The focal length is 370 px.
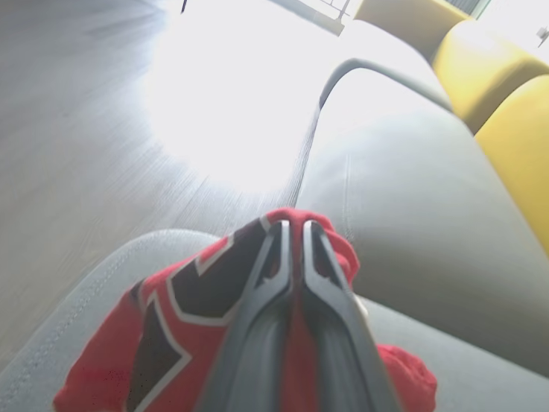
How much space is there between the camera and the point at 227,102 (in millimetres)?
1420

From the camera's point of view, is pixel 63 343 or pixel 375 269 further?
pixel 375 269

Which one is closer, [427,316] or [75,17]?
[427,316]

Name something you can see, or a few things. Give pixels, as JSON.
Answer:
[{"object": "garment", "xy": [153, 348]}]

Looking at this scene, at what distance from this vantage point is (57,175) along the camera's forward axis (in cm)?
86.8

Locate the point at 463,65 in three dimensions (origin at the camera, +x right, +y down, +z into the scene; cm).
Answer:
(93.2, -68.9, 169.6)

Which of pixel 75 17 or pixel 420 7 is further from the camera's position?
pixel 420 7

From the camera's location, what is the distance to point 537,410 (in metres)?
0.42

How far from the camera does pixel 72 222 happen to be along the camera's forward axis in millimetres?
799

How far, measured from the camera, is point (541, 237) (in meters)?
0.89

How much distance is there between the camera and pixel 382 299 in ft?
1.92

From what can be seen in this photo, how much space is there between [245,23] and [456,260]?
2.06 metres

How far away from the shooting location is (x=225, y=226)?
96.0 cm

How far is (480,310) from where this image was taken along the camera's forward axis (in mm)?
603

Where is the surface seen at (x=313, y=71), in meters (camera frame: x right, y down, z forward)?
(0.228, -0.780, 2.060)

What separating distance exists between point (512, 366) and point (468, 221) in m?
0.33

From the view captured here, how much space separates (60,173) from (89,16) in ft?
3.09

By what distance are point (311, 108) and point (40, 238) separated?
126.6cm
